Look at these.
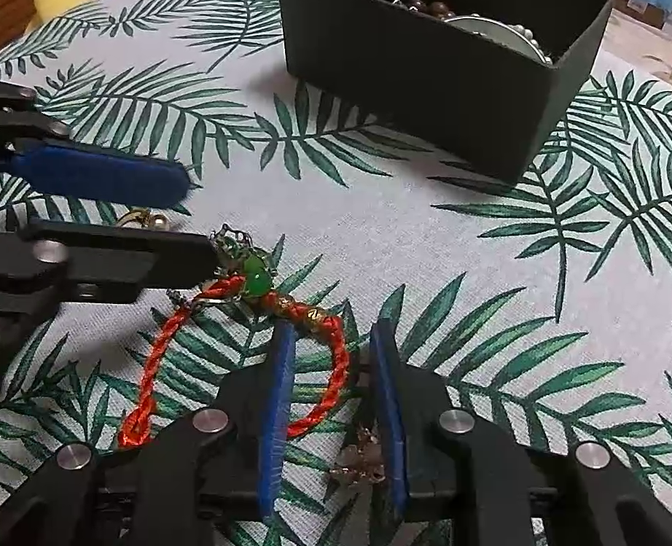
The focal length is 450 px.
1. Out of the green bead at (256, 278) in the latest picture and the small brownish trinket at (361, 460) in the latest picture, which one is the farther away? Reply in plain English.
I'd go with the green bead.
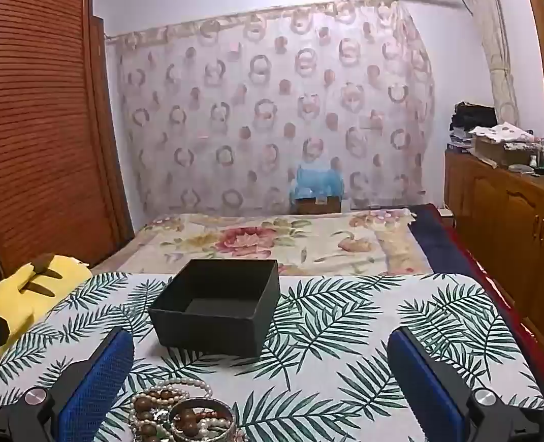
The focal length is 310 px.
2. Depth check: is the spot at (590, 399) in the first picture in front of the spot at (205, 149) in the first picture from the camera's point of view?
yes
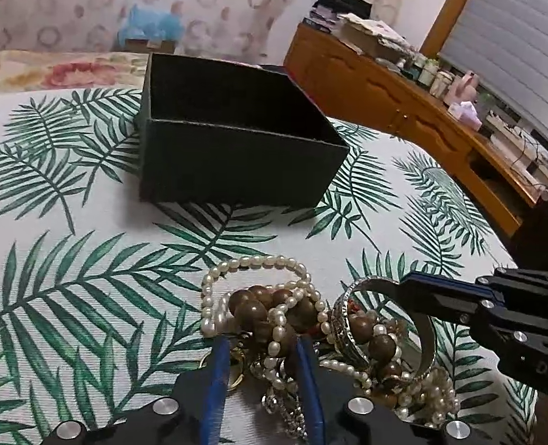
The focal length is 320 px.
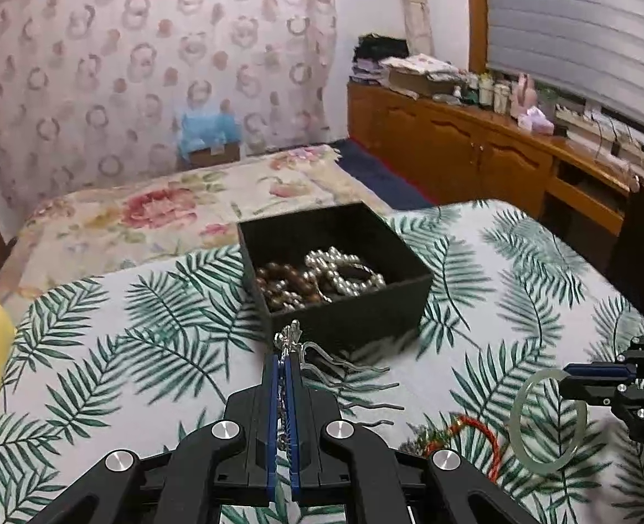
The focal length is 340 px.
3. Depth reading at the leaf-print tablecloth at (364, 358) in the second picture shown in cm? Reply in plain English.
Its depth is about 29.7 centimeters.
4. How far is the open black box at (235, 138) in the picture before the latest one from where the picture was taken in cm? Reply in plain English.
I'd say 17.3 centimeters.
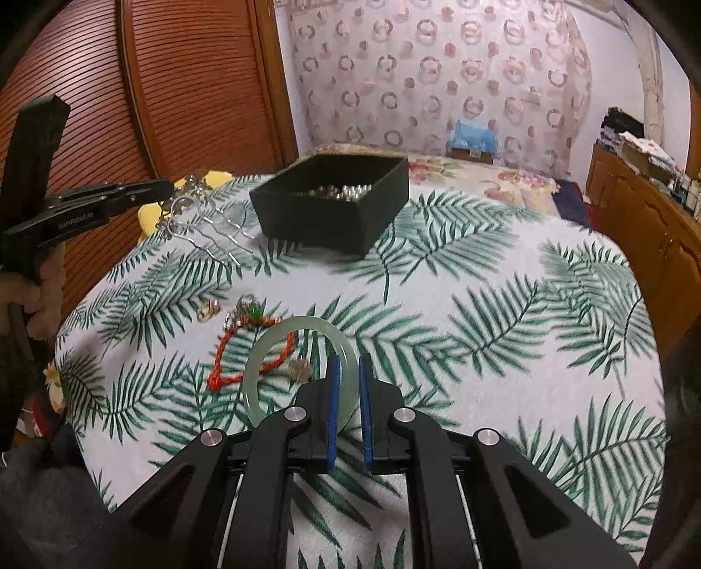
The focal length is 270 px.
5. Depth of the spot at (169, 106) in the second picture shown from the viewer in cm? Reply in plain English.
The depth is 214.9 centimeters.
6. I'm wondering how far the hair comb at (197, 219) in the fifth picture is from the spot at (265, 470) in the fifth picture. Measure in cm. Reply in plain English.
Around 41.7 centimeters.
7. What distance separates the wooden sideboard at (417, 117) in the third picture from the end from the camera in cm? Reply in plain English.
That's 135.6 centimeters.
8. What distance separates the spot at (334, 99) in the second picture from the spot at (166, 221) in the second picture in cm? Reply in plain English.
Best guess: 139.2 centimeters.
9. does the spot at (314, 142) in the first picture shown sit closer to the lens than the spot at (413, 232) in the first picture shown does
no
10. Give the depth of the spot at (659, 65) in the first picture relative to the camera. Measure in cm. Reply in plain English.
It's 79.6 centimeters away.
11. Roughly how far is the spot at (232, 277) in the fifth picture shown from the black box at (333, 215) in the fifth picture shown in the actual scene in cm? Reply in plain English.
Just about 11.5 centimeters.
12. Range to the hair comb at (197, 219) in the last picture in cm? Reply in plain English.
Roughly 37.0 centimeters from the viewpoint.
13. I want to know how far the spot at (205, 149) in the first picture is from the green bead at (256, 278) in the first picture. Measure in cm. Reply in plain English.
Looks like 8.1 centimeters.
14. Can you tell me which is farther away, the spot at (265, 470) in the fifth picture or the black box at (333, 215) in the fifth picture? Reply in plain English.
Looks like the black box at (333, 215) in the fifth picture.
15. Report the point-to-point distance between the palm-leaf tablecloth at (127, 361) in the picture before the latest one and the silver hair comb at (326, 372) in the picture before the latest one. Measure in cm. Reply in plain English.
Roughly 16.3 centimeters in a straight line.
